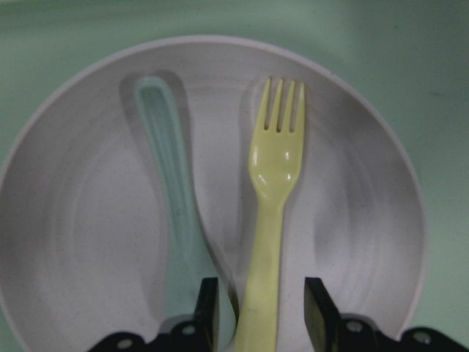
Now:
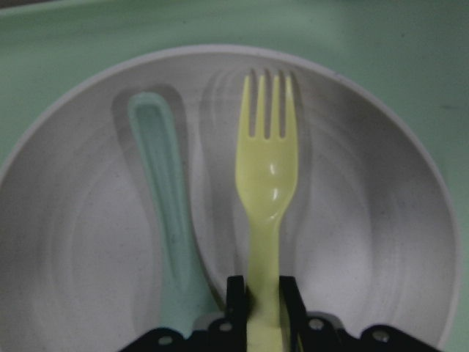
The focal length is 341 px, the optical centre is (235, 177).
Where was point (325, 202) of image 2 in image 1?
[312, 191]
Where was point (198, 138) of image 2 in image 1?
[201, 121]
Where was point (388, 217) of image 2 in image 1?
[367, 210]
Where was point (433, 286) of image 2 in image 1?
[402, 277]
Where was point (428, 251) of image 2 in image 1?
[400, 245]
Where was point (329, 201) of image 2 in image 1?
[315, 191]
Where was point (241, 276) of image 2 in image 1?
moved
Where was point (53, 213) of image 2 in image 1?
[60, 178]
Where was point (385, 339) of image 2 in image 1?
on the gripper
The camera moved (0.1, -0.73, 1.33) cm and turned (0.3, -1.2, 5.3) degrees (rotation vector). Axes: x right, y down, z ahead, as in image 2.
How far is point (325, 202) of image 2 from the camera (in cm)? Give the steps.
Same point in image 1: (312, 191)
Lens distortion: small
With the camera's turn undone = (312, 191) rotated by (-0.3, 1.2, -5.3) degrees = (321, 185)
Parallax in y = 185 − 202 = -17 px
Pixels from centre = 185 − 177 = 8 px
Depth = (focal length × move down − pixels from centre × move ahead) ÷ parallax = (341 × (-0.73) − 8 × 1.33) ÷ (-17) = (-248.93 − 10.64) ÷ (-17) = -259.57 ÷ (-17) = 15.3 cm
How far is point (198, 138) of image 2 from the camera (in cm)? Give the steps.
Same point in image 1: (201, 121)
Lens distortion: small
With the camera's turn undone = (201, 121) rotated by (-0.3, 1.2, -5.3) degrees = (203, 126)
Parallax in y = 126 − 138 = -12 px
Pixels from centre = 126 − 177 = -51 px
Depth = (focal length × move down − pixels from centre × move ahead) ÷ parallax = (341 × (-0.73) − (-51) × 1.33) ÷ (-12) = (-248.93 − (-67.83)) ÷ (-12) = -181.1 ÷ (-12) = 15.1 cm
